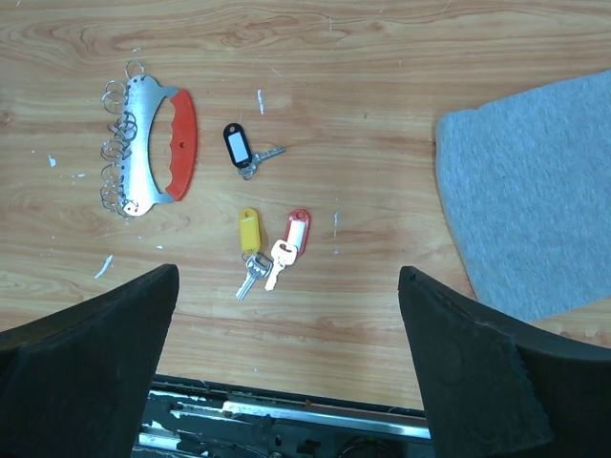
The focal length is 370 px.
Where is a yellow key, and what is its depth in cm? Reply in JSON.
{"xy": [249, 218], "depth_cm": 37.5}
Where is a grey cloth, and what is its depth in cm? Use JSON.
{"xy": [525, 159], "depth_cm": 31.8}
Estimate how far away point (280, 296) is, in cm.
37.6
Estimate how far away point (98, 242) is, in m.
0.411
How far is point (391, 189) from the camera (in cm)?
35.8
